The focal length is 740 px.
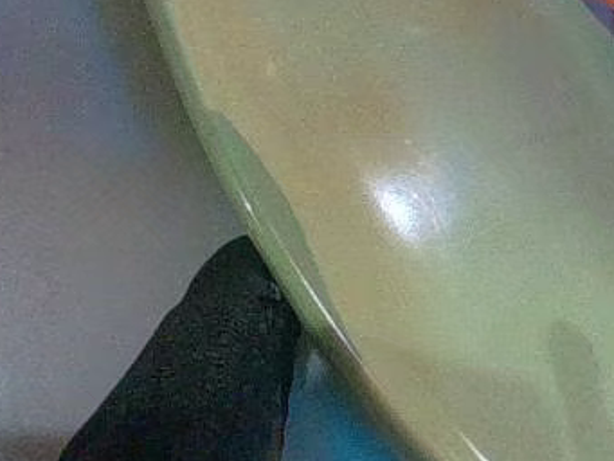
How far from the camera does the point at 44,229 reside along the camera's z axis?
0.095m

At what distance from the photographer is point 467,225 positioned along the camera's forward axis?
0.499 feet

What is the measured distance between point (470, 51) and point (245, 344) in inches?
5.50

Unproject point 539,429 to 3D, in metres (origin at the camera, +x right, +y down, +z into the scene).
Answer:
(0.041, 0.035, 0.125)

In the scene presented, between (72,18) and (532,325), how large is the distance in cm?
10.0

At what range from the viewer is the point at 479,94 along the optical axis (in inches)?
7.32

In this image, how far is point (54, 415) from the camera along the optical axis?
0.283 ft

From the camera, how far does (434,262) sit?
0.138m

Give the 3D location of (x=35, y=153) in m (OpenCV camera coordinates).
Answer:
(-0.034, -0.010, 0.099)

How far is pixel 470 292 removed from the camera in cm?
14.0

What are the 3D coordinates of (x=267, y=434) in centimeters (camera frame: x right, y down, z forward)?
(-0.4, 2.0, 7.4)

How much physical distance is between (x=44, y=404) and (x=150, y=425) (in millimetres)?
25

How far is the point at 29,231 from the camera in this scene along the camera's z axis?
9.4 cm

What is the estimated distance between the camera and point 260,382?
0.075 metres

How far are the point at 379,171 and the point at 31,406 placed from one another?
78mm

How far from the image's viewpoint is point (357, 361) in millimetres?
83
